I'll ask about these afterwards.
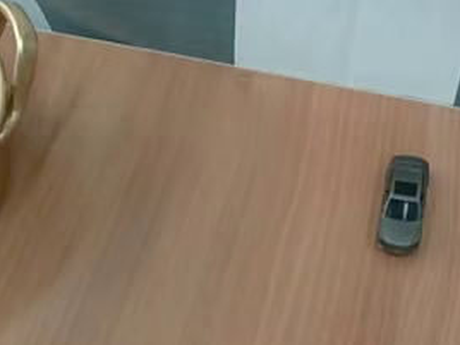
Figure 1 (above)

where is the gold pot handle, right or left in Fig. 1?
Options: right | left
left
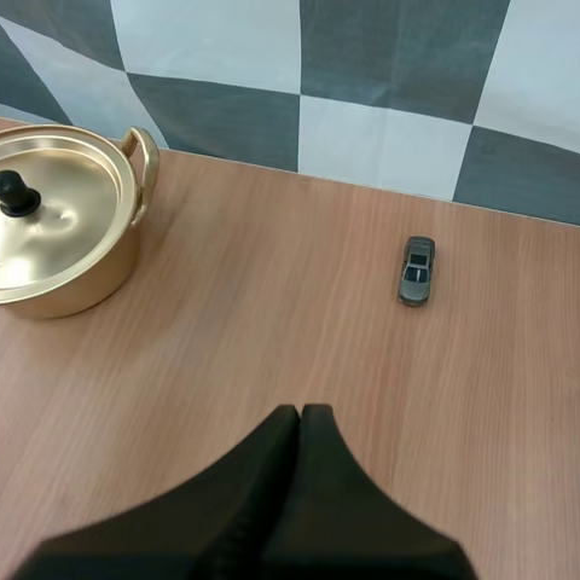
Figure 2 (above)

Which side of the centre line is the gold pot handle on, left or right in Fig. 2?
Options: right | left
left
